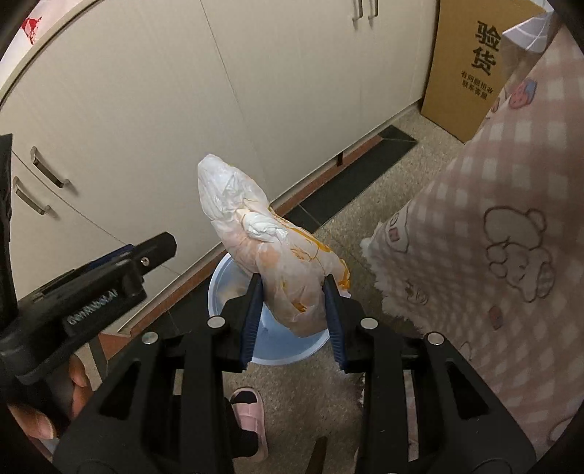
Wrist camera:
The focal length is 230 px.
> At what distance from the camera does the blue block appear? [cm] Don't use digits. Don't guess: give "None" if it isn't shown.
None
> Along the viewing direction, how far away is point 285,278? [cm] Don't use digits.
eleven centimetres
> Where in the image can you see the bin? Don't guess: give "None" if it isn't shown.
292,350
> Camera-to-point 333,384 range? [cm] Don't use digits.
forty-nine centimetres
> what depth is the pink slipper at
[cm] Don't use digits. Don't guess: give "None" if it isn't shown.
forty-five centimetres
